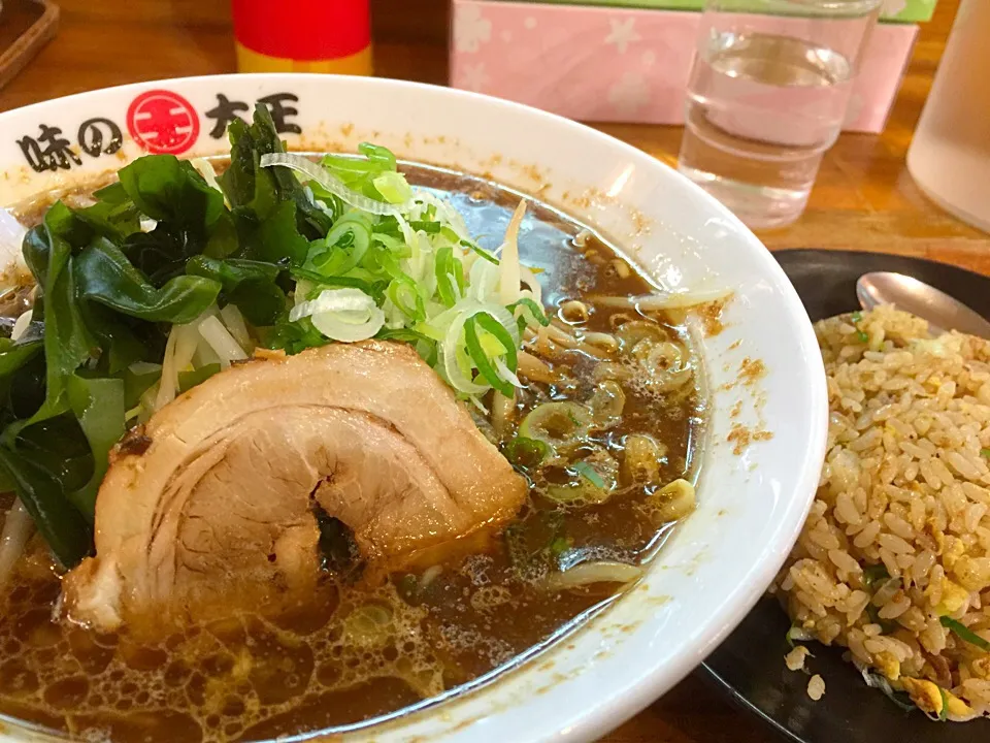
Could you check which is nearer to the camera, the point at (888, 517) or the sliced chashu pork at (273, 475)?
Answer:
the sliced chashu pork at (273, 475)
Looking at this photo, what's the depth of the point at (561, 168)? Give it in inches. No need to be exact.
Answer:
13 in
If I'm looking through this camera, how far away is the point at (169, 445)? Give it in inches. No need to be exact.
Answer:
9 in
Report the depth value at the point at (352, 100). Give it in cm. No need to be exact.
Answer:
34 cm
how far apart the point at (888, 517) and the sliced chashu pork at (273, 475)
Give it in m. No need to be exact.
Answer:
0.14 m
